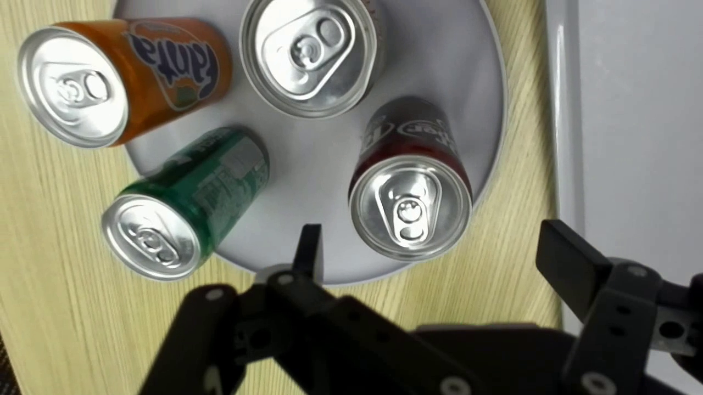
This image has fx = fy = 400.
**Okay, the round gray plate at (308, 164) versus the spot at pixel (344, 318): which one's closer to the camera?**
the spot at pixel (344, 318)

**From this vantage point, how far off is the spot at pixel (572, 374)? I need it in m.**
about 0.070 metres

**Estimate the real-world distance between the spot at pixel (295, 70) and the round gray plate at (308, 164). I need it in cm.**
about 13.3 centimetres

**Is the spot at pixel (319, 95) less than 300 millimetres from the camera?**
yes

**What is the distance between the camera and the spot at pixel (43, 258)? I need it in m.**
about 0.374 metres

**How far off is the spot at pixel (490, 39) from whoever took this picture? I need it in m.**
about 0.229 metres

